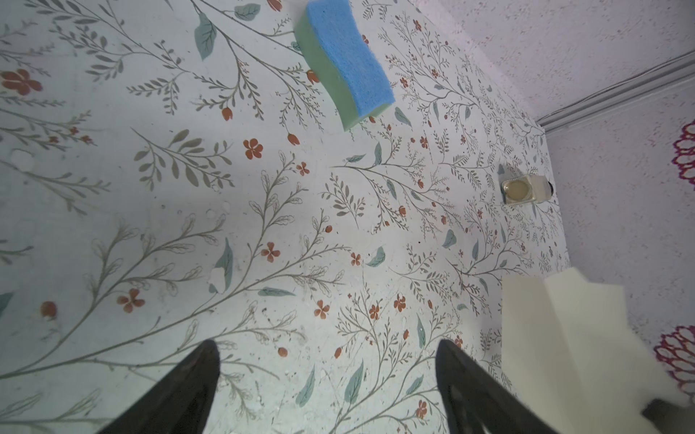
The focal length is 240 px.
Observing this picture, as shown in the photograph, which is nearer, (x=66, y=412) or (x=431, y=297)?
(x=66, y=412)

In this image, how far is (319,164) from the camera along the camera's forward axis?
0.23 m

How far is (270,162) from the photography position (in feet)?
0.67

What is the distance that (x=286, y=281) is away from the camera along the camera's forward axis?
0.629 feet

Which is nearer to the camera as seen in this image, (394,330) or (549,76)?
(394,330)

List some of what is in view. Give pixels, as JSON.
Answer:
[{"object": "paper plane", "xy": [563, 330]}]

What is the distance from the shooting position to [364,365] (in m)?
0.21

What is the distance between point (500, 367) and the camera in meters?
0.32

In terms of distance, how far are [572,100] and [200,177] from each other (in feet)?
2.79

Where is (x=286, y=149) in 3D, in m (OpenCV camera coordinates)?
(-0.036, -0.054, 0.215)

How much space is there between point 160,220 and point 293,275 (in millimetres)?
98

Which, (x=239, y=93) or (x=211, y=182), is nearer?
(x=211, y=182)

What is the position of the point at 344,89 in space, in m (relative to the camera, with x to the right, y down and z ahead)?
(0.016, -0.115, 0.238)

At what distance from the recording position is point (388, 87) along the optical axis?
10.18 inches

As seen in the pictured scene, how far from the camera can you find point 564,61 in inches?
20.18

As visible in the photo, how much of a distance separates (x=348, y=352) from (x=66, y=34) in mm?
284

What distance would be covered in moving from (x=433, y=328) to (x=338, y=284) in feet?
0.44

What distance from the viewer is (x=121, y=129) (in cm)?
15.4
